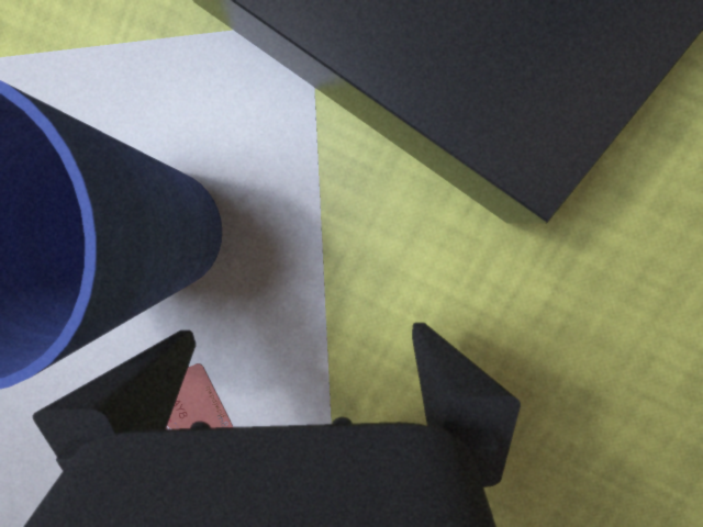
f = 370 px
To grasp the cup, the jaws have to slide left.
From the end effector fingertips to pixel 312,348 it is 1.9 inches.
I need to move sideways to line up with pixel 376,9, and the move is 1.1 inches to the right.
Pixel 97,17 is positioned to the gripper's left.
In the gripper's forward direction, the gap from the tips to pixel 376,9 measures 1.3 inches.
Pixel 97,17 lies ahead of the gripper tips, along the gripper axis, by 4.3 inches.
